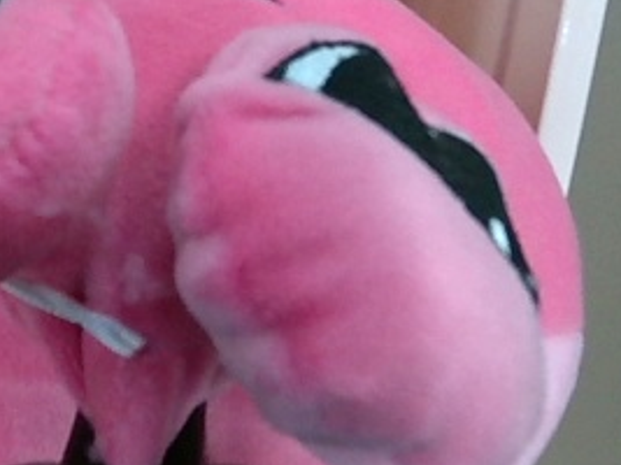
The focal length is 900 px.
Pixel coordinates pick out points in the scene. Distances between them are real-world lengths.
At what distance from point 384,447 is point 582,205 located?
1.055 ft

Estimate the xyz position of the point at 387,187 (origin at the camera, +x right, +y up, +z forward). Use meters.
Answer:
(0.009, 0.006, 0.112)

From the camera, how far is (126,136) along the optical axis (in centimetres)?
12.5

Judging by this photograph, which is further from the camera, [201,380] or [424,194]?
[201,380]

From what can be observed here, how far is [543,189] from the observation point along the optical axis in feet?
0.56

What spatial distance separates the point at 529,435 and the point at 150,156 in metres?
0.06

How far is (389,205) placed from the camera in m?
0.11

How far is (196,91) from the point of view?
121 mm

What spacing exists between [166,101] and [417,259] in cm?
4.5

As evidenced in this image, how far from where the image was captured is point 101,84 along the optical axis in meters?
0.12

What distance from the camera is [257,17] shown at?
146 millimetres

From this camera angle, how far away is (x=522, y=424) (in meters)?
0.11

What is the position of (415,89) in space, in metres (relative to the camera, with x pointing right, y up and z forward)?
(0.018, 0.025, 0.157)

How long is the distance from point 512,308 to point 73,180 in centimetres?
5.7

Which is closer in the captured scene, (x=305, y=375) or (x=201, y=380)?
(x=305, y=375)

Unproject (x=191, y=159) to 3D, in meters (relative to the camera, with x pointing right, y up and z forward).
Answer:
(-0.016, 0.010, 0.117)

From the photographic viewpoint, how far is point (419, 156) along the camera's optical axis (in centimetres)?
11.8

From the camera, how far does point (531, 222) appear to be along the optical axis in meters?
0.17

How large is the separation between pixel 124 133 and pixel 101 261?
1.9cm
